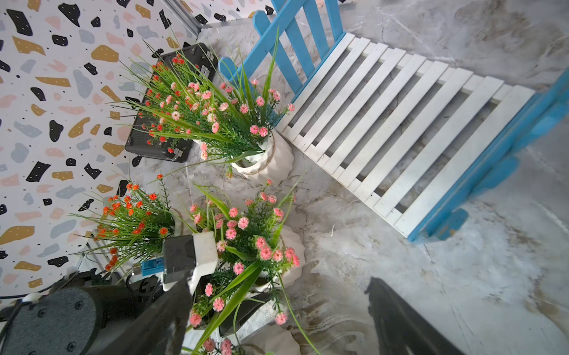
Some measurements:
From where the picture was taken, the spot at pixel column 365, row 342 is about 9.9 inches away.
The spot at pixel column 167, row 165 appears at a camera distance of 21.7 inches.
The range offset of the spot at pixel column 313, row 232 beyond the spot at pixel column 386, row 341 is 9.3 inches.
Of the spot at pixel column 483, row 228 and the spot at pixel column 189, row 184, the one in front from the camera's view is the spot at pixel column 483, row 228.
